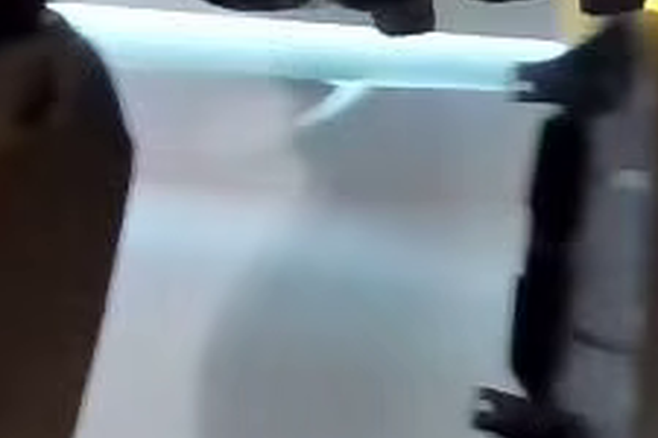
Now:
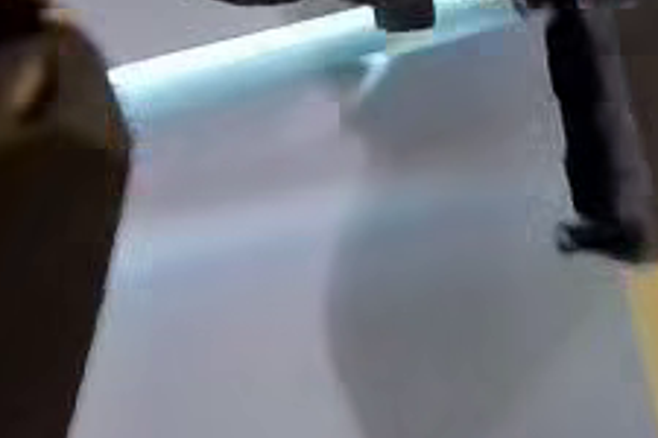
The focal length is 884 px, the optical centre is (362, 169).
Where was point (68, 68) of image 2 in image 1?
on the gripper
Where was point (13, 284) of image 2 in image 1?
on the gripper
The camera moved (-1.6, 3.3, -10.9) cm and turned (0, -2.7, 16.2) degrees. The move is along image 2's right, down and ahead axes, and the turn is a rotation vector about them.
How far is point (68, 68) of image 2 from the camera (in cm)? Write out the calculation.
Match in image 1: it moves with the camera, so can't triangulate
Estimated depth ≈ 6.4 cm
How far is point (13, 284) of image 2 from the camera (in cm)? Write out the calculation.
Match in image 1: it moves with the camera, so can't triangulate
Estimated depth ≈ 6.2 cm
